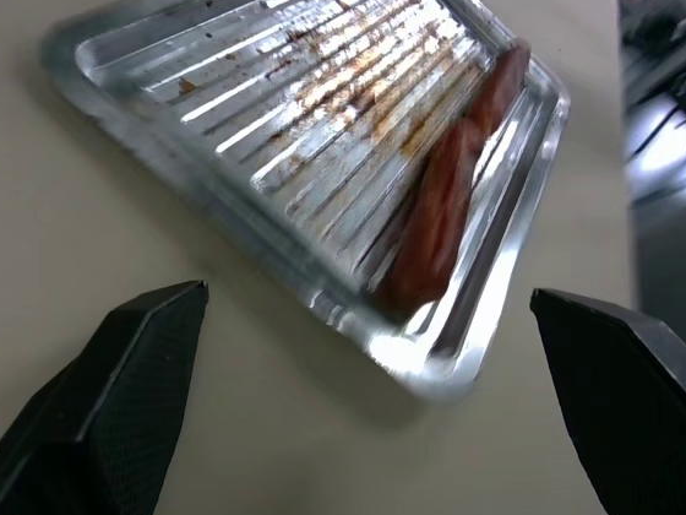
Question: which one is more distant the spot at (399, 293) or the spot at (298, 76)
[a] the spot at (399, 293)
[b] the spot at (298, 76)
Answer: b

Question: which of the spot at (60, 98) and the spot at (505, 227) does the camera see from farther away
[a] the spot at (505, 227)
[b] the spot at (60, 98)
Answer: a

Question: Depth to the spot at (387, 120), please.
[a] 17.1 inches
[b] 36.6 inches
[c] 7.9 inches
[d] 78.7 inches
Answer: c

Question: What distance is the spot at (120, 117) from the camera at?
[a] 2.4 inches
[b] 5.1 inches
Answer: b

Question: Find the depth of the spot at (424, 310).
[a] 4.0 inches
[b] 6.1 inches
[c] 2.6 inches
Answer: b

